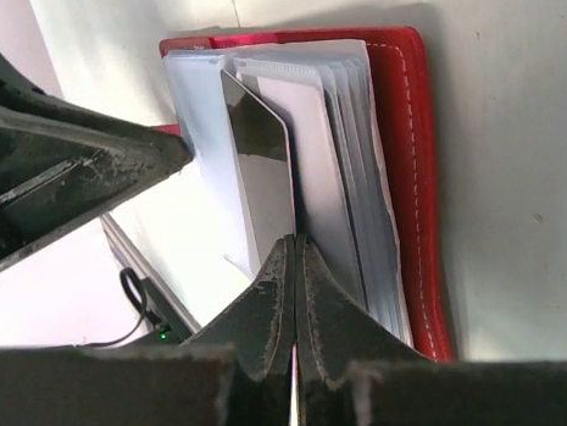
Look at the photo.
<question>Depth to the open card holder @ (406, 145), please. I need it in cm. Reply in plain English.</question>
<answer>10.9cm, roughly.</answer>
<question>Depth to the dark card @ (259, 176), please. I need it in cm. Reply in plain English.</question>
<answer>16.4cm, roughly.</answer>
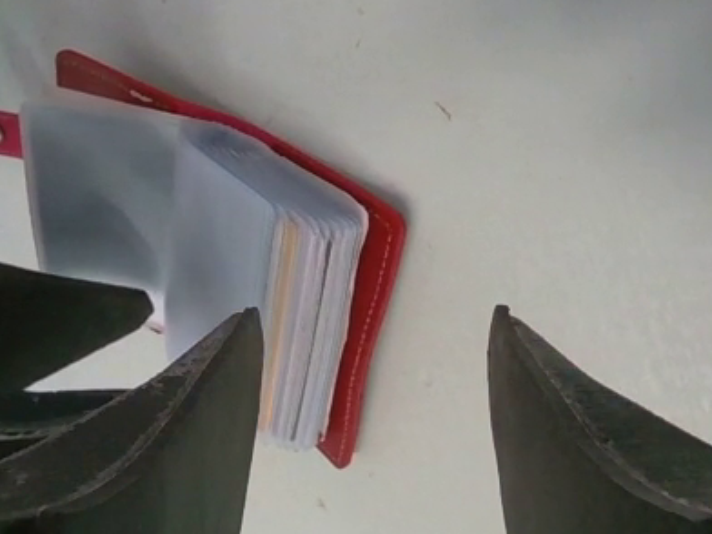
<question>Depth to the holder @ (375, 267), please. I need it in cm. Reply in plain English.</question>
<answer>24.1cm, roughly.</answer>
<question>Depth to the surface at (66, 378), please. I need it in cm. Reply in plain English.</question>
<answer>41.3cm, roughly.</answer>
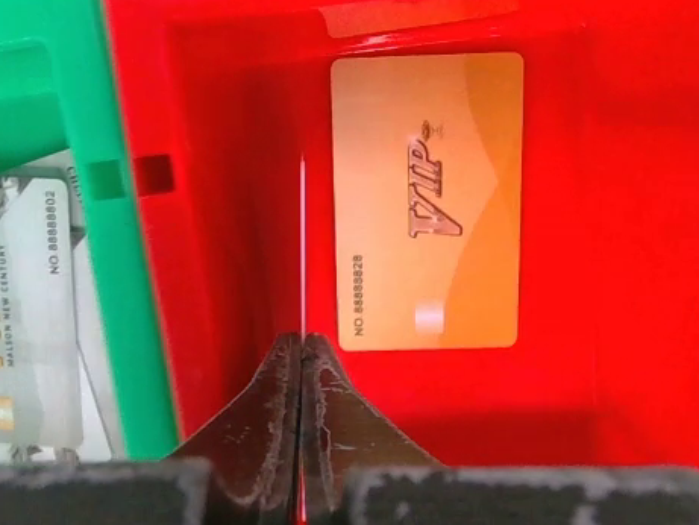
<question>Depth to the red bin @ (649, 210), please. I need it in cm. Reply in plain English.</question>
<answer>15.6cm, roughly.</answer>
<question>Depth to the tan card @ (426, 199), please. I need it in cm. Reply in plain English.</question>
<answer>18.8cm, roughly.</answer>
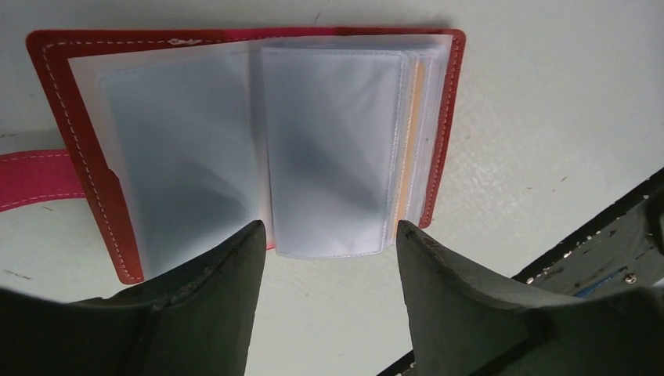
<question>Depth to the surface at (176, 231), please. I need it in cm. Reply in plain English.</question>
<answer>14.4cm, roughly.</answer>
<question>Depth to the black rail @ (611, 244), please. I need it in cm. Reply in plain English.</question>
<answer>26.0cm, roughly.</answer>
